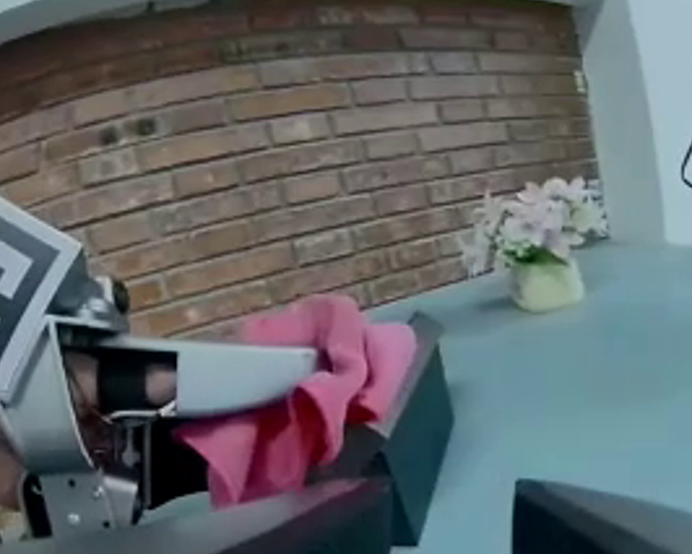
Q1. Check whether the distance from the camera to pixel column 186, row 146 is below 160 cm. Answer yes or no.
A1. yes

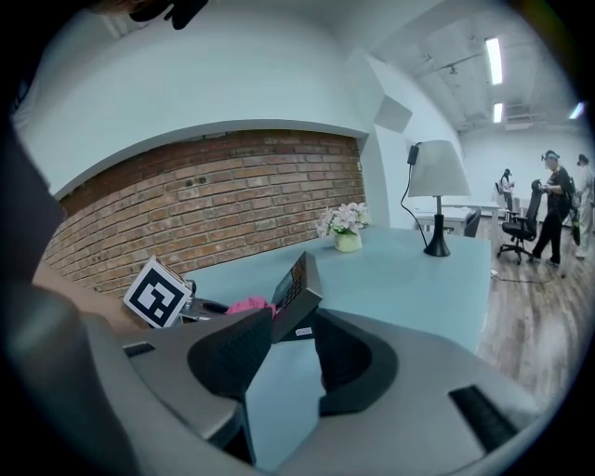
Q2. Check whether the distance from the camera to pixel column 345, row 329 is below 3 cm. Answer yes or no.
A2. no

